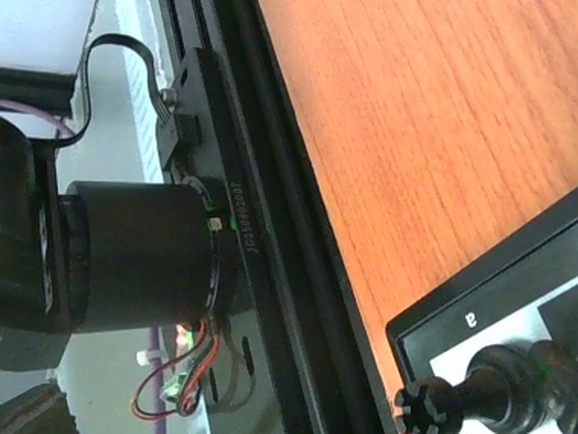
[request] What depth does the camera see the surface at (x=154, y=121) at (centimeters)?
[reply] 36.1 centimeters.
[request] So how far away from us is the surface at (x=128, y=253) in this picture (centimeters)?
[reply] About 23.3 centimeters from the camera.
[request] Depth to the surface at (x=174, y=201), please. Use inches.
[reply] It's 9.9 inches away.
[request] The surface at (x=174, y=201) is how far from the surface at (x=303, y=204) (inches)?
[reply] 2.2 inches
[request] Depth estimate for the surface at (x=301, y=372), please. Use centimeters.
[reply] Looks like 21.7 centimeters.
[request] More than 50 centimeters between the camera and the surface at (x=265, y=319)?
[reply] no
